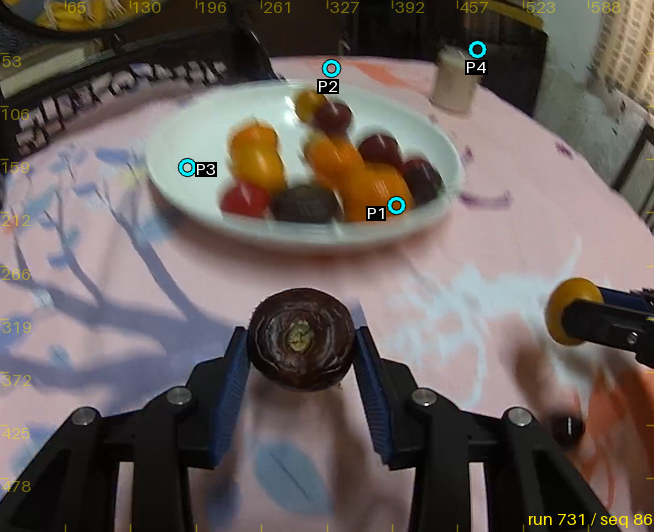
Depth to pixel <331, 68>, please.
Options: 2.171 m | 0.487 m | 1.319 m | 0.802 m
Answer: 0.487 m
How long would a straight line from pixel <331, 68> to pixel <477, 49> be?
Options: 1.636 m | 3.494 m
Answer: 1.636 m
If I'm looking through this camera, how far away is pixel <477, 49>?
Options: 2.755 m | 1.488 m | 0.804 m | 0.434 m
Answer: 1.488 m
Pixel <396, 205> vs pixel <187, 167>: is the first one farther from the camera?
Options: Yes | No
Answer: No
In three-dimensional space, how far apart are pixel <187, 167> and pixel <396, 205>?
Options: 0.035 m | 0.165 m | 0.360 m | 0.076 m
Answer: 0.165 m
